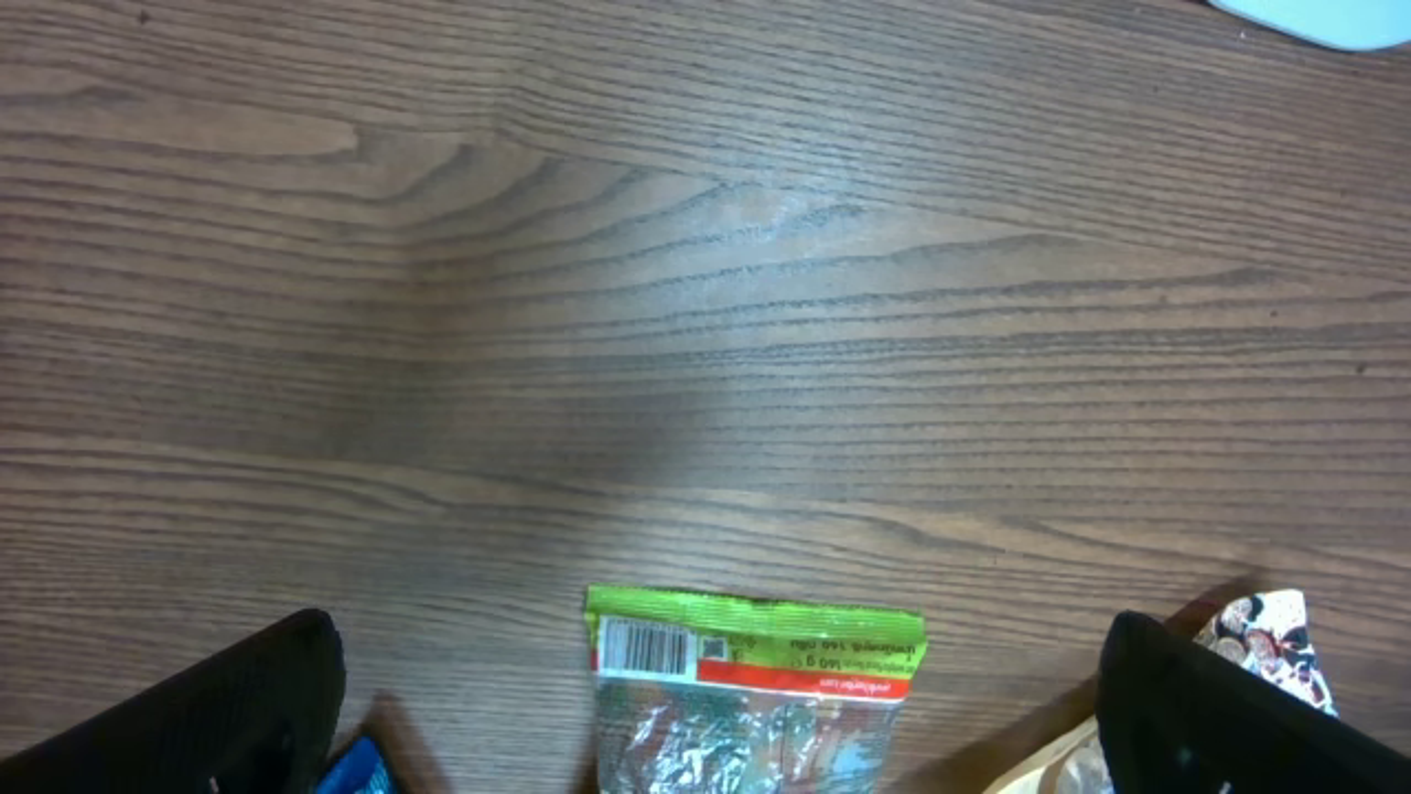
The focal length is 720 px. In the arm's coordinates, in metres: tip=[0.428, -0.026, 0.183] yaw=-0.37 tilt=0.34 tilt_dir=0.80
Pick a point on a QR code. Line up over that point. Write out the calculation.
QR code: at (713, 642)
Going straight down, the gripper lands at: (639, 416)
Error right in the picture ≈ 0.028 m
Error up in the picture ≈ -0.088 m
Picture right, in the arm's axes = (cos(yaw), sin(yaw)) = (cos(-0.37), sin(-0.37)) = (0.932, -0.362)
Picture up, in the arm's axes = (-sin(yaw), cos(yaw)) = (0.362, 0.932)
Move = error right × picture right + error up × picture up = 0.028 × (0.932, -0.362) + (-0.088) × (0.362, 0.932) = (-0.006, -0.092) m
New position = tip + move = (0.428, -0.026) + (-0.006, -0.092) = (0.422, -0.118) m
Distance to move = √((-0.006)² + (-0.092)²) = 0.092 m
Lined up before the move (within 0.02 m)? 0.092 ≥ 0.02, so no
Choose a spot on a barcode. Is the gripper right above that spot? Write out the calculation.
Barcode: at (644, 649)
Going straight down, the gripper lands at: (639, 416)
Error right in the picture ≈ 0.001 m
Error up in the picture ≈ -0.088 m
Picture right, in the arm's axes = (cos(yaw), sin(yaw)) = (cos(-0.37), sin(-0.37)) = (0.932, -0.362)
Picture up, in the arm's axes = (-sin(yaw), cos(yaw)) = (0.362, 0.932)
Move = error right × picture right + error up × picture up = 0.001 × (0.932, -0.362) + (-0.088) × (0.362, 0.932) = (-0.031, -0.082) m
New position = tip + move = (0.428, -0.026) + (-0.031, -0.082) = (0.397, -0.108) m
Distance to move = √((-0.031)² + (-0.082)²) = 0.088 m
Lined up (within 0.02 m)? 0.088 ≥ 0.02, so no
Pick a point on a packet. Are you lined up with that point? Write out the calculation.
Packet: at (752, 687)
Going straight down, the gripper lands at: (639, 416)
Error right in the picture ≈ 0.042 m
Error up in the picture ≈ -0.101 m
Picture right, in the arm's axes = (cos(yaw), sin(yaw)) = (cos(-0.37), sin(-0.37)) = (0.932, -0.362)
Picture up, in the arm's axes = (-sin(yaw), cos(yaw)) = (0.362, 0.932)
Move = error right × picture right + error up × picture up = 0.042 × (0.932, -0.362) + (-0.101) × (0.362, 0.932) = (0.003, -0.109) m
New position = tip + move = (0.428, -0.026) + (0.003, -0.109) = (0.431, -0.135) m
Distance to move = √(0.003² + (-0.109)²) = 0.109 m
Lined up (within 0.02 m)? 0.109 ≥ 0.02, so no
